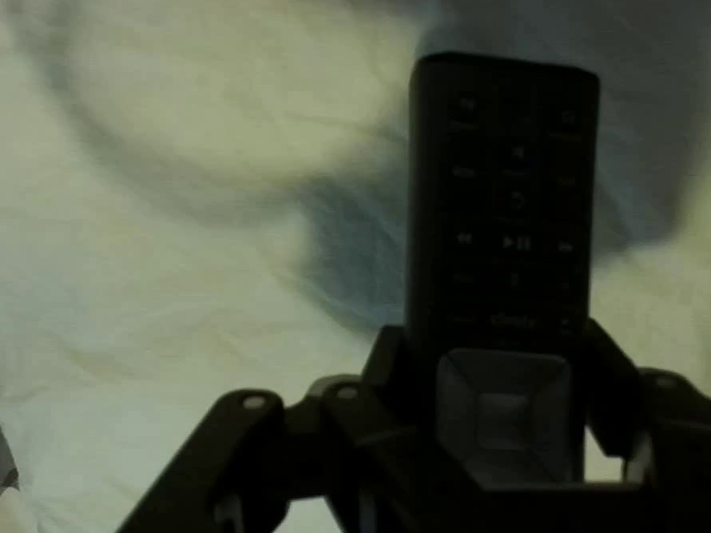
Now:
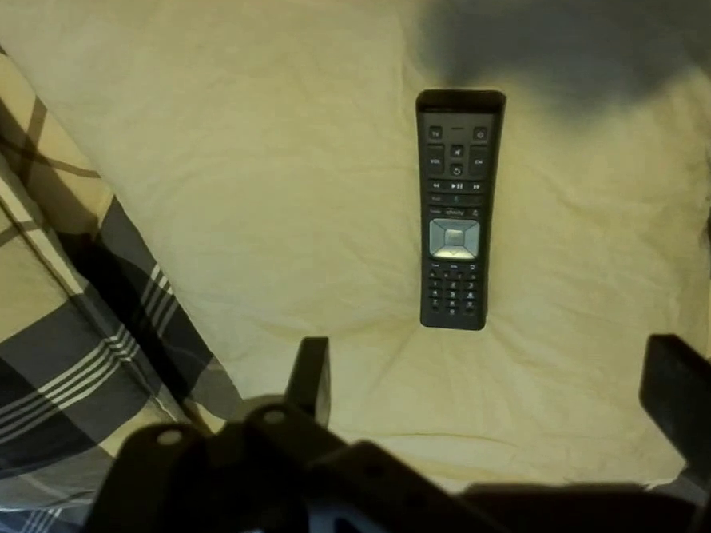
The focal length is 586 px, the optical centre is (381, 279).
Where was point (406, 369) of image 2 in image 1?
hidden
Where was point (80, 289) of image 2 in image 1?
out of view
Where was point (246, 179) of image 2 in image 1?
[106, 88]
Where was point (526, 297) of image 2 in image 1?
hidden
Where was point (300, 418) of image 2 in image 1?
on the gripper
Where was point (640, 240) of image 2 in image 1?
[687, 322]
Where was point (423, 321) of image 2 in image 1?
hidden
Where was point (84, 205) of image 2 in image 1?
out of view
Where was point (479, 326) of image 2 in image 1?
hidden
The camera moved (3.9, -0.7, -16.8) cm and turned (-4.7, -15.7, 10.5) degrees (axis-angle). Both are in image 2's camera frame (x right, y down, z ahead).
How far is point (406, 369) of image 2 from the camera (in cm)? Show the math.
In image 1: hidden, so can't triangulate
Depth by eye ≈ 49.7 cm
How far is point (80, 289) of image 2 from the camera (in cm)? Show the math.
In image 1: out of view, so can't triangulate
Depth by eye ≈ 51.3 cm
